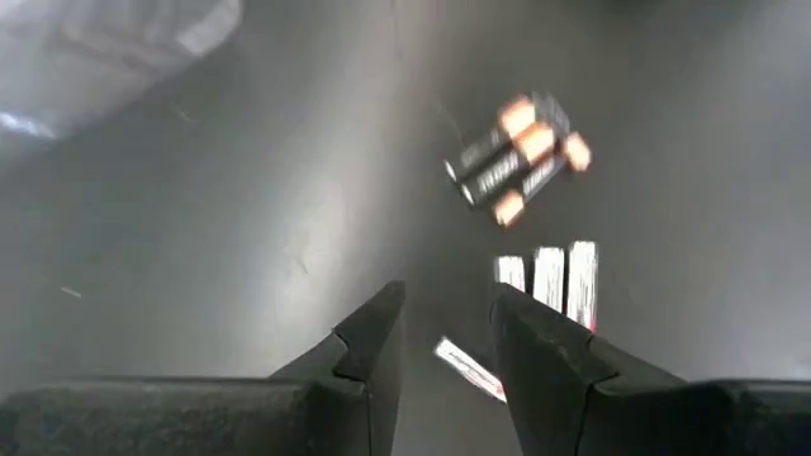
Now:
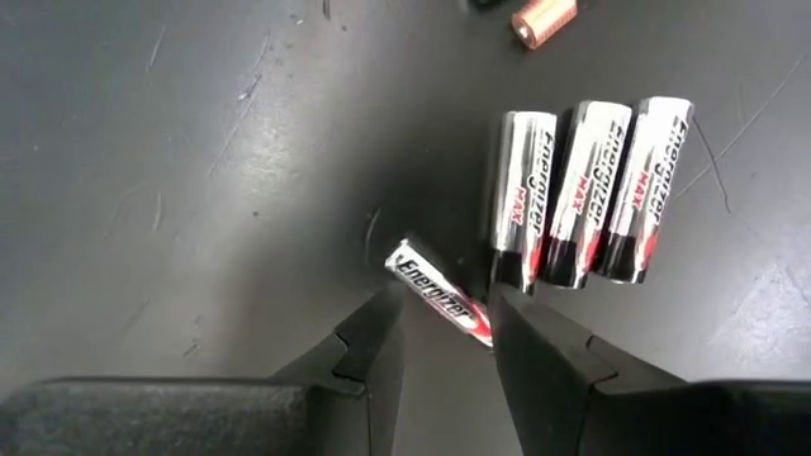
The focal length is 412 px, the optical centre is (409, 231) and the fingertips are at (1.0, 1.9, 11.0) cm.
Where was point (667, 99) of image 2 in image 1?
[583, 242]
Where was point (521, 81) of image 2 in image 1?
[501, 244]
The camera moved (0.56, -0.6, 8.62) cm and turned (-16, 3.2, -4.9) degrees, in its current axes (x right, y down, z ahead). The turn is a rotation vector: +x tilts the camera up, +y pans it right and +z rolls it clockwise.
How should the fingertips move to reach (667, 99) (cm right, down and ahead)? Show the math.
In image 1: (583, 242)
Lens distortion: small
Without the rotation = (583, 242) rotated by (16, -3.2, 4.9) degrees = (564, 140)
Shift in x = 564 − 667 = -103 px
Pixels from centre = 564 − 409 = 155 px
Depth = (focal length × move right − pixels from centre × move ahead) / shift = (412 × 0.56 − 155 × 8.62) / (-103) = (230.72 − 1336.1) / (-103) = -1105.38 / (-103) = 10.7 cm
Right of the camera = (x − centre x) × depth / focal length = (667 − 409) × 10.7 / 412 = 6.7 cm
Down from the camera = (y − centre y) × depth / focal length = (99 − 231) × 10.7 / 412 = -3.4 cm
Offset = (right, down, depth) − fingertips = (6.7, -3.4, 10.7) − (1.0, 1.9, 11.0) = (5.7, -5.3, -0.3) cm
Would the fingertips close on that exact spot? no
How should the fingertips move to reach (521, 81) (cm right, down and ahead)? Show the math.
In image 1: (501, 244)
Lens distortion: small
Without the rotation = (501, 244) rotated by (16, -3.2, 4.9) degrees = (483, 135)
Shift in y = 135 − 81 = 54 px
Pixels from centre = 135 − 231 = -96 px
Depth = (focal length × move down − pixels from centre × move ahead) / shift = (412 × (-0.6) − (-96) × 8.62) / 54 = (-247.2 − (-827.52)) / 54 = 580.32 / 54 = 10.7 cm
Right of the camera = (x − centre x) × depth / focal length = (521 − 409) × 10.7 / 412 = 2.9 cm
Down from the camera = (y − centre y) × depth / focal length = (81 − 231) × 10.7 / 412 = -3.9 cm
Offset = (right, down, depth) − fingertips = (2.9, -3.9, 10.7) − (1.0, 1.9, 11.0) = (1.9, -5.8, -0.3) cm
Would the fingertips close on that exact spot? no
